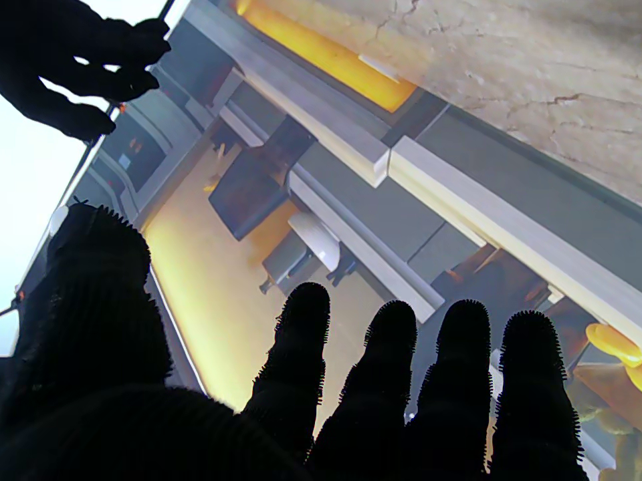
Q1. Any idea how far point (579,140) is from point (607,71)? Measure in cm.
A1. 13.6 cm

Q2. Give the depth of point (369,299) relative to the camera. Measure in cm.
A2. 54.2 cm

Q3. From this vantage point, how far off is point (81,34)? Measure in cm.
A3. 26.3 cm

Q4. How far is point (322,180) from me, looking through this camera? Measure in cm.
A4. 67.4 cm

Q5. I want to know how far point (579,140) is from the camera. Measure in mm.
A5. 383 mm

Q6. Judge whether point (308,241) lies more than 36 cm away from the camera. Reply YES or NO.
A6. YES

